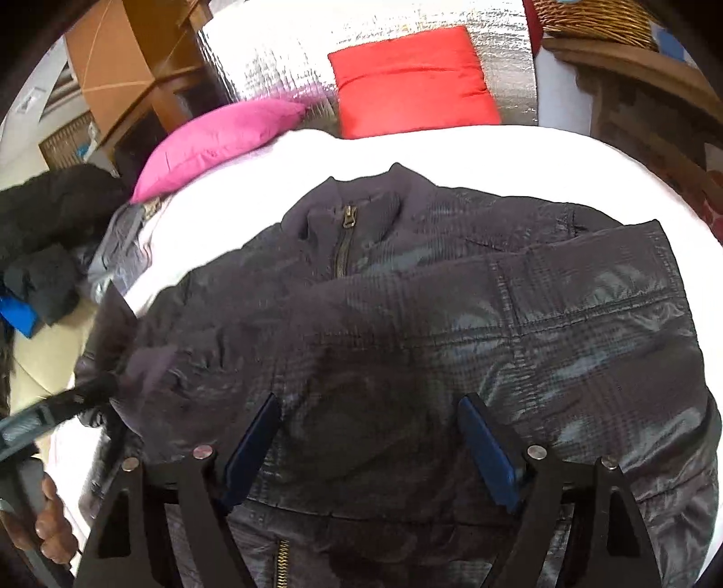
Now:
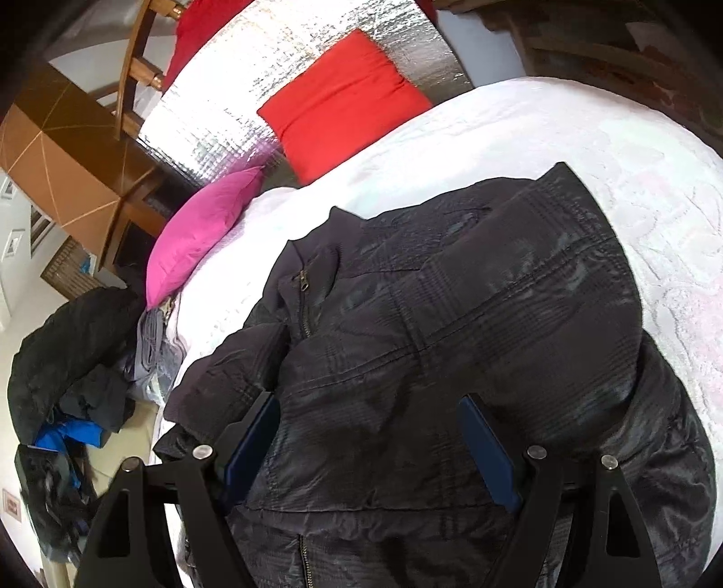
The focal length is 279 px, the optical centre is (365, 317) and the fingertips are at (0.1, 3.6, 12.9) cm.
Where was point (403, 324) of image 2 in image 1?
[499, 301]
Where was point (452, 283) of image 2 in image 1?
[558, 279]
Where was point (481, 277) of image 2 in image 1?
[588, 284]
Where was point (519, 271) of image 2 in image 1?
[621, 292]
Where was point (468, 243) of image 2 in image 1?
[579, 248]
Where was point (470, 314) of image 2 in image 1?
[572, 315]
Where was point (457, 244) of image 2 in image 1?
[563, 245]
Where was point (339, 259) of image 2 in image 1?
[400, 211]
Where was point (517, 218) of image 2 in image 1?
[627, 246]
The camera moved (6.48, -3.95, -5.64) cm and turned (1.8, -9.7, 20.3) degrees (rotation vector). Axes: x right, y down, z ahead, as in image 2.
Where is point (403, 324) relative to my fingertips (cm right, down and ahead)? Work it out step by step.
Match in image 1: (499, 301)
Lens distortion: small
With the camera's turn undone = (499, 301) rotated by (-1.8, 9.7, -20.3) degrees = (547, 250)
Parallax in x = 547 - 403 = 144 px
Pixels from centre = 547 - 365 = 182 px
Depth = (focal length × move right - pixels from centre × move ahead) / parallax = (279 × 6.48 - 182 × (-5.64)) / 144 = (1807.92 - (-1026.48)) / 144 = 2834.4 / 144 = 19.7 cm
Right of the camera = (x - centre x) × depth / focal length = (403 - 365) × 19.7 / 279 = 2.7 cm
Down from the camera = (y - centre y) × depth / focal length = (324 - 317) × 19.7 / 279 = 0.5 cm
Offset = (right, down, depth) - fingertips = (2.7, 0.5, 19.7) - (0.1, 3.6, 12.9) = (2.6, -3.1, 6.8) cm
Between the fingers? no
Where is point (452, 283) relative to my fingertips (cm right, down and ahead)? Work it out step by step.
Match in image 1: (558, 279)
Lens distortion: too large to triangulate
Estimated depth ≈ 17.7 cm
Right of the camera ≈ 5.7 cm
Down from the camera ≈ -2.3 cm
Offset = (right, down, depth) - fingertips = (5.7, -2.3, 17.7) - (0.1, 3.6, 12.9) = (5.6, -5.9, 4.8) cm
Between the fingers? no
